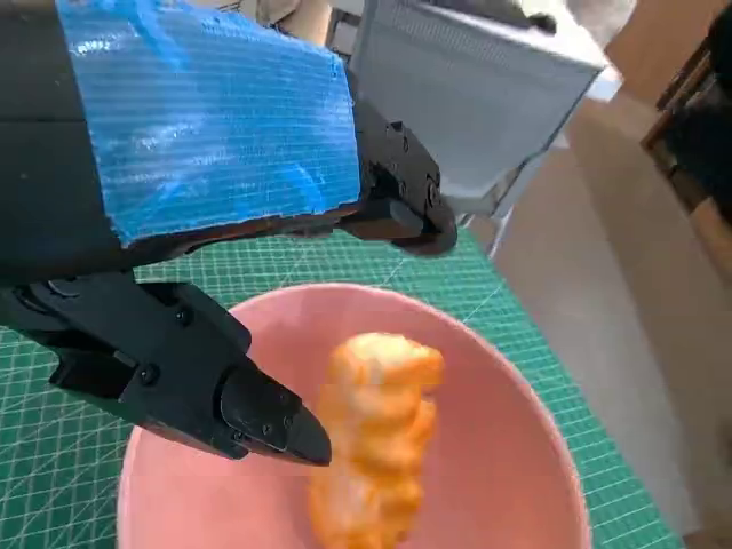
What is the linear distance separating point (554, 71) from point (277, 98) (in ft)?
2.898

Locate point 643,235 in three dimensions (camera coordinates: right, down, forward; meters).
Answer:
(1.303, -0.198, 2.082)

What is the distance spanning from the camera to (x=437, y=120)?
0.907 meters

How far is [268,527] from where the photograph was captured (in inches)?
8.93

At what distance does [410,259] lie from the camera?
44.2cm

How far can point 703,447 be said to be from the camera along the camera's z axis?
127.9 cm

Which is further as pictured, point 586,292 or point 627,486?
point 586,292

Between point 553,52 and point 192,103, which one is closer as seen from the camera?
point 192,103

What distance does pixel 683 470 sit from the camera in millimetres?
1205

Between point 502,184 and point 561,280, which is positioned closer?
point 502,184

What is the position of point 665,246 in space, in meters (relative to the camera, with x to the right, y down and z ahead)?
(1.386, -0.142, 2.052)

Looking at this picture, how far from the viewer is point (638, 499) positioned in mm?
313

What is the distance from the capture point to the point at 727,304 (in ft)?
6.051

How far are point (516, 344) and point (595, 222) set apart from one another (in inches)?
75.27

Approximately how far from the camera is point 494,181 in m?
1.000

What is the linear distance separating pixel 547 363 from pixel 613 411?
1113 mm

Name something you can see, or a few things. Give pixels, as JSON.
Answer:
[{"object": "bread", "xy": [372, 440]}, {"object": "bowl", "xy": [503, 456]}]

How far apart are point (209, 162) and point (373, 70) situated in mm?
868
